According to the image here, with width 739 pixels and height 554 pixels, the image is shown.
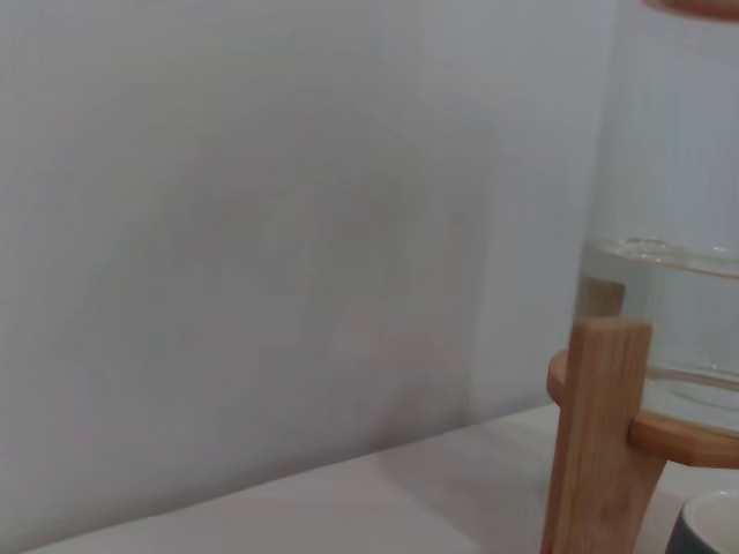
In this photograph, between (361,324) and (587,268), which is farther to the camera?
(361,324)

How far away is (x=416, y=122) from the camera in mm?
457

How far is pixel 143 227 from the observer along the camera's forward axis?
1.166ft

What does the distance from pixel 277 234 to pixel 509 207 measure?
0.700ft

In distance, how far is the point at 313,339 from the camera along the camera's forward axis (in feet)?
1.45

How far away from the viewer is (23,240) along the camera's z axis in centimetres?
32.2

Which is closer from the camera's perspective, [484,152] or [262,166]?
[262,166]

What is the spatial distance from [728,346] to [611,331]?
0.05m

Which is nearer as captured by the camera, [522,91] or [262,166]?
[262,166]

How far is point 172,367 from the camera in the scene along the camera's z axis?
38.4 cm

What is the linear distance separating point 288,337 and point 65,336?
131 millimetres

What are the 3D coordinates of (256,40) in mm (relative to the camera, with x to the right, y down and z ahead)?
(-55, -125, 369)

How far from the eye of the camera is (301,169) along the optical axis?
40.9 centimetres

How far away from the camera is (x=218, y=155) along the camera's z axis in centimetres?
37.2

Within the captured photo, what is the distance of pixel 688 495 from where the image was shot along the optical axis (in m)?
0.46

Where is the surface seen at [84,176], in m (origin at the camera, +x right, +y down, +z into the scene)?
(-0.129, -0.049, 0.331)

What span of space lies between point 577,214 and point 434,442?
24.1 cm

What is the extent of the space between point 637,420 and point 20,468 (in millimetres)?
287

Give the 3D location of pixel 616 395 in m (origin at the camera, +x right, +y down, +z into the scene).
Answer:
(0.103, 0.047, 0.288)

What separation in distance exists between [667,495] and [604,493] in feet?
0.65

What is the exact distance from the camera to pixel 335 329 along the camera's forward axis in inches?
17.83
